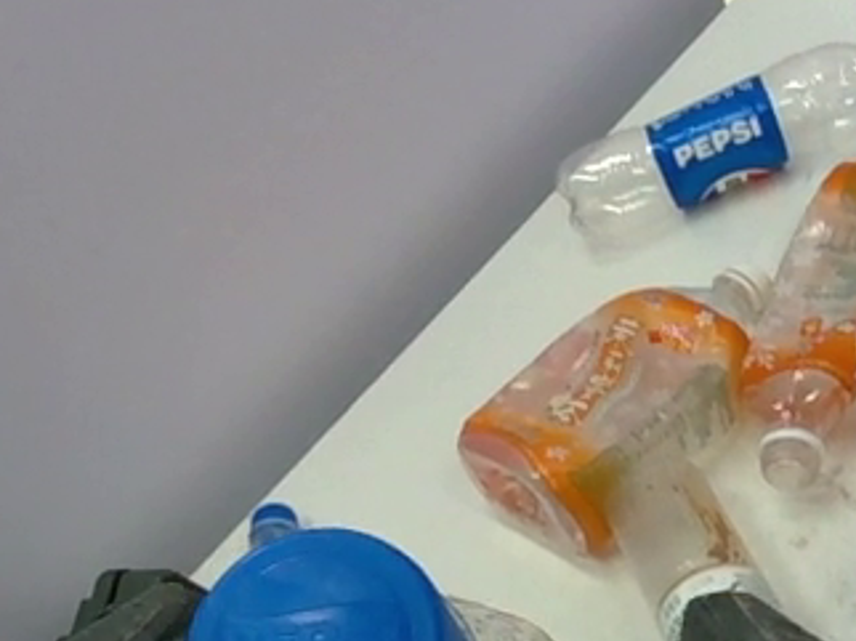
Prompt: the blue Pepsi label at (719, 144) how wide
Response: 7.4 centimetres

Prompt: Guess how far the white cap at (790, 445) is from the lens.
Response: 54.1 centimetres

Prompt: What distance is the blue Pepsi label at (719, 144) from the camera at?
Response: 70.5 centimetres

